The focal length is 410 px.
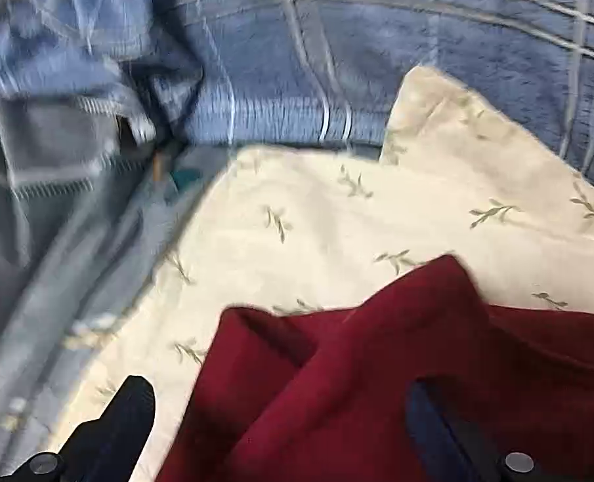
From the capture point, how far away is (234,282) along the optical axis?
18.7 cm

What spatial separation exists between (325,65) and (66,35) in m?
0.198

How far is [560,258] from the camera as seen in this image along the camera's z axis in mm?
147

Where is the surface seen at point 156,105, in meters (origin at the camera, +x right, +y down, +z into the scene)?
(-0.101, -0.101, 0.271)

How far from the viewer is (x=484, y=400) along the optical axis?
10.6cm

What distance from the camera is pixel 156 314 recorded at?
18.8 cm

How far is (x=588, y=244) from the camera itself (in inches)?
5.78

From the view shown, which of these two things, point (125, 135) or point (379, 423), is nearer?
point (379, 423)

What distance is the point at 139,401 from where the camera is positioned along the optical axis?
9.5 centimetres

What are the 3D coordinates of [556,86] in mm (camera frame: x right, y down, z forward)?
(118, -72, 146)

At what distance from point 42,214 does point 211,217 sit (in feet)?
0.401

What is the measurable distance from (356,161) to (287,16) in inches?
3.60

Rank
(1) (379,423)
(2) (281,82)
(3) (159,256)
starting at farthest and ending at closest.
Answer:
(2) (281,82), (3) (159,256), (1) (379,423)

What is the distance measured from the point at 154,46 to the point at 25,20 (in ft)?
0.421

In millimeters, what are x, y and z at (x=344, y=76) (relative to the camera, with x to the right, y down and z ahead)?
(27, -92, 212)

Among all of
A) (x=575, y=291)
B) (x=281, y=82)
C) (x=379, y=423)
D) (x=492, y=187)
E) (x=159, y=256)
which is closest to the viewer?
(x=379, y=423)

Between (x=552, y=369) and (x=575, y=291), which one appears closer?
(x=552, y=369)

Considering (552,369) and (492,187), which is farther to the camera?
(492,187)

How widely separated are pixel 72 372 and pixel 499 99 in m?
0.255

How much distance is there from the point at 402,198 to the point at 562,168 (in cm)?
8.0

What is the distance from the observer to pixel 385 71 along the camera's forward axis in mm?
193

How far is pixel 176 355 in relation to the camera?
16.7 cm

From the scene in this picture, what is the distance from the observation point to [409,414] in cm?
10.3
